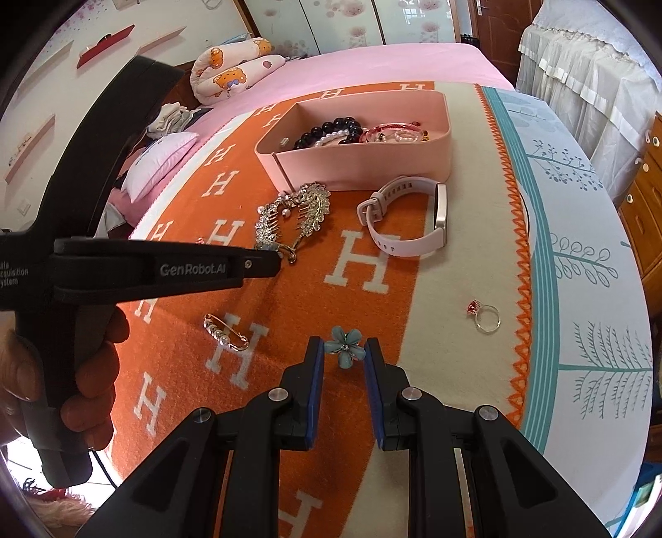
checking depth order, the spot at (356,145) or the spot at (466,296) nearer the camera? spot at (466,296)
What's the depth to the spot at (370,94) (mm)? 225
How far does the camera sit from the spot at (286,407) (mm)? 76
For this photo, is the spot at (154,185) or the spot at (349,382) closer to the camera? spot at (349,382)
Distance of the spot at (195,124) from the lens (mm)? 1131
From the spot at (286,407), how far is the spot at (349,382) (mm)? 63
